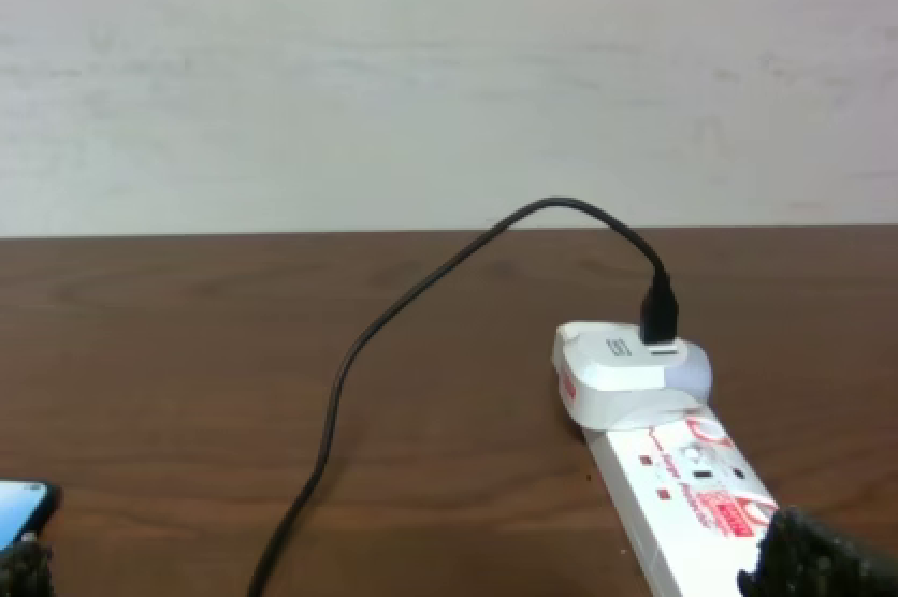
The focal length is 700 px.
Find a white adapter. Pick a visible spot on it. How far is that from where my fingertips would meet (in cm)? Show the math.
Where the fingertips would meet: at (383, 596), depth ≈ 9.5 cm
White adapter: at (688, 494), depth ≈ 30.1 cm
Forward = object depth - fingertip depth = 30.1 - 9.5 = 20.6 cm
Right of the fingertips ≈ 13.2 cm
Down from the fingertips ≈ 3.2 cm
Distance = sqrt(forward^2 + right^2 + down^2) = sqrt(20.6^2 + 13.2^2 + 3.2^2) = 24.7 cm
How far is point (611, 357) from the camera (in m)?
0.336
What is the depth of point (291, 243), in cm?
59.7
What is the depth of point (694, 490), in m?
0.303
